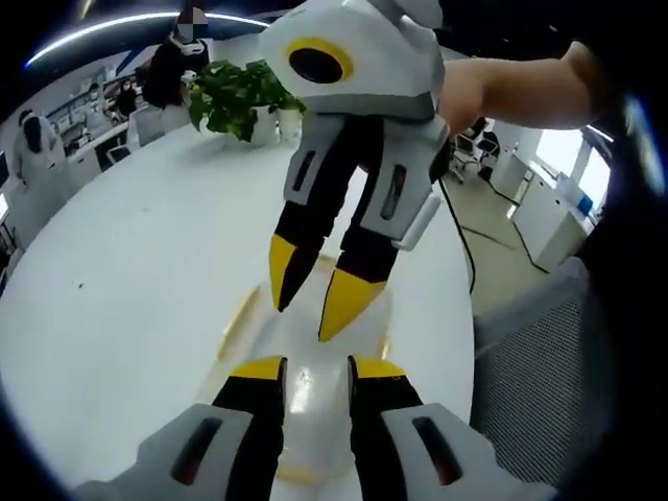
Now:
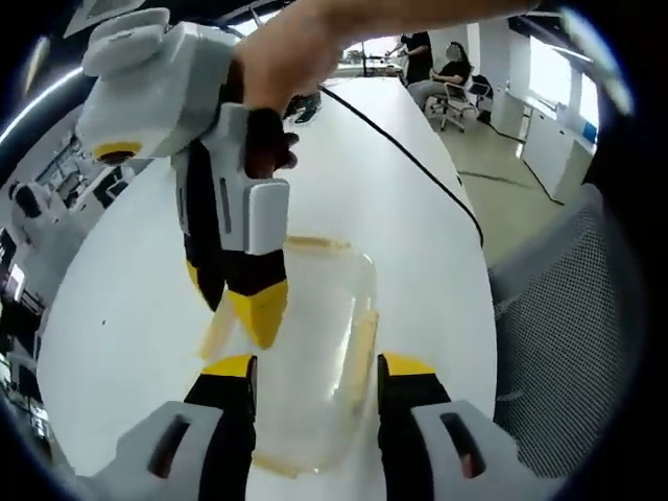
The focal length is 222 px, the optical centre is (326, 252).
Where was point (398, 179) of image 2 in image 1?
hidden
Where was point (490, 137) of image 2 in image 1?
[486, 193]
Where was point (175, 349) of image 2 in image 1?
[165, 337]
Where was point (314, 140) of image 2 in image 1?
hidden
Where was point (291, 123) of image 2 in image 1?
hidden
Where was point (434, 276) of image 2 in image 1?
[429, 314]
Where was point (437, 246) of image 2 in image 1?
[434, 289]
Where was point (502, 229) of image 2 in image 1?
[479, 283]
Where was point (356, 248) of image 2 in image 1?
hidden
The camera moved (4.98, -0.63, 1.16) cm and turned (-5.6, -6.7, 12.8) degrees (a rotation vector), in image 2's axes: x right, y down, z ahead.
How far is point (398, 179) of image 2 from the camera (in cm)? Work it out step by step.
Same point in image 1: hidden, so can't triangulate
Depth ≈ 35.0 cm
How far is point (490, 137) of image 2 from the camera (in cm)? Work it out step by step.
Same point in image 1: (486, 193)
Lens distortion: too large to triangulate
Depth ≈ 212.3 cm
